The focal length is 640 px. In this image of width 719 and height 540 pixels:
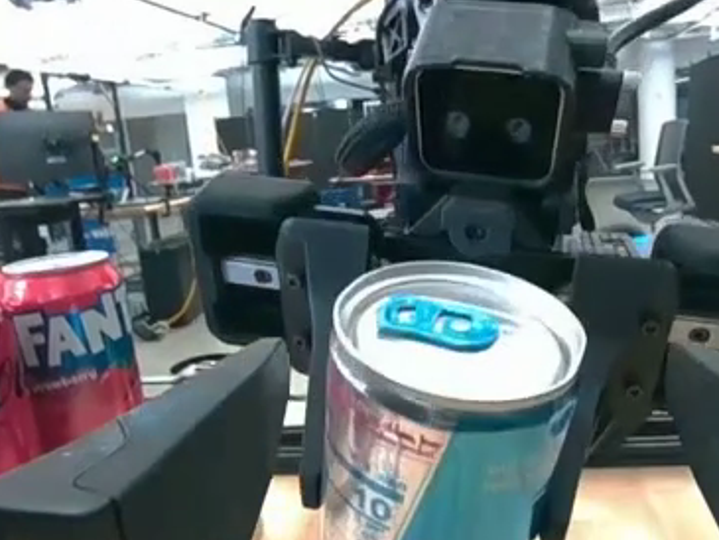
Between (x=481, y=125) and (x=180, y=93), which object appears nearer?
(x=481, y=125)

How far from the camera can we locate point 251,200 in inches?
7.85

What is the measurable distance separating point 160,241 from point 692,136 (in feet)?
12.71

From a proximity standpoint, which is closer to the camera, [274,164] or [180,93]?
[274,164]

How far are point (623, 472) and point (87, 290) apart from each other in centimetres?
48.2

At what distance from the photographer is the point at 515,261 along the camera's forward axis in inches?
7.68

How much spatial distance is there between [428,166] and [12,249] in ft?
14.42

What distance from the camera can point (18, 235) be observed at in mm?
4029

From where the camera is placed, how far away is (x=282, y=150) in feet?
3.75

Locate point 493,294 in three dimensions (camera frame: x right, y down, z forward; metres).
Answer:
(0.030, 0.005, 0.141)

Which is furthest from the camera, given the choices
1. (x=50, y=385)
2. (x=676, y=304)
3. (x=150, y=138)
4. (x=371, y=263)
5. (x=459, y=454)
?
(x=150, y=138)

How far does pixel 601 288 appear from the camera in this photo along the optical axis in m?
0.17

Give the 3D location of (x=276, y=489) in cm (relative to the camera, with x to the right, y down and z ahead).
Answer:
(-7.7, 21.0, 62.4)

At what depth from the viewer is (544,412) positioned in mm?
113

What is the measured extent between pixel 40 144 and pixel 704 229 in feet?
13.77

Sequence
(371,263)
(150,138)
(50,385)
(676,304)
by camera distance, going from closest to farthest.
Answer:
(676,304) < (371,263) < (50,385) < (150,138)

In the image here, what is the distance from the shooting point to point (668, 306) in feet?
0.54

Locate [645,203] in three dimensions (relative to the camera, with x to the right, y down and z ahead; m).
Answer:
(2.064, -0.476, 4.418)

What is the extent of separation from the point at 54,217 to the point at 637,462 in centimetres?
409.2

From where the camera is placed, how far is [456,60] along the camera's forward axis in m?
0.17

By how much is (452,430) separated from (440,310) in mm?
30

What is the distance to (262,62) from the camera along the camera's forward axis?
43.40 inches
